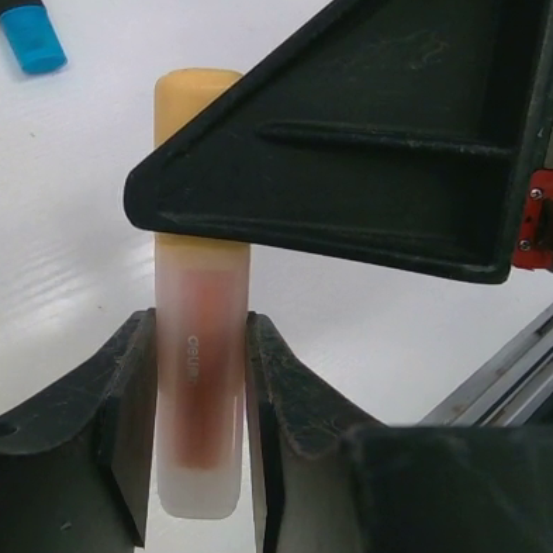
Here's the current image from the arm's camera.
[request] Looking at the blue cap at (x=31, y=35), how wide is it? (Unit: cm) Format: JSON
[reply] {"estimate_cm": 2.5}
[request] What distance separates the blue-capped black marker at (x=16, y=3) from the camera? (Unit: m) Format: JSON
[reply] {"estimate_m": 0.293}
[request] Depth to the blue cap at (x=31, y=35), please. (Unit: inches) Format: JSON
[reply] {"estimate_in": 11.5}
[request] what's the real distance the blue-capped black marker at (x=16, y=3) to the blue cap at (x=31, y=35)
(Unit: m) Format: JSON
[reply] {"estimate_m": 0.019}
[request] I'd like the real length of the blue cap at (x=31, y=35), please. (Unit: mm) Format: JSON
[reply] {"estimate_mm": 36}
